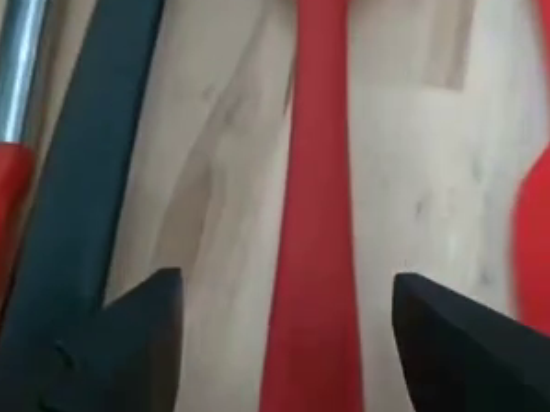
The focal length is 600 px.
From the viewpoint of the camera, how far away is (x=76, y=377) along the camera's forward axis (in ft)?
0.214

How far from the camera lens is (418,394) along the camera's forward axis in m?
0.097

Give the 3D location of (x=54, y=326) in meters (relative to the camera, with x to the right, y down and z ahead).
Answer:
(-0.046, 0.025, 0.122)

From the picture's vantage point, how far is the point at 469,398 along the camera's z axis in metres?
0.081

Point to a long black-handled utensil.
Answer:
(102, 168)

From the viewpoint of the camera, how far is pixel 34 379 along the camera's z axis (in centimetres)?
6.5

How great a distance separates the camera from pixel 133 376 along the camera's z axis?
7.2 cm

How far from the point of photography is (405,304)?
0.332 ft

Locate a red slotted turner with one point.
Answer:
[311,205]

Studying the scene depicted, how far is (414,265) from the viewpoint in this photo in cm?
14.1

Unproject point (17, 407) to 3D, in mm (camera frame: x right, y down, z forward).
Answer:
(-26, 20, 58)

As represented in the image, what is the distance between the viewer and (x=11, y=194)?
5.65 inches

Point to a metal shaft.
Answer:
(19, 57)
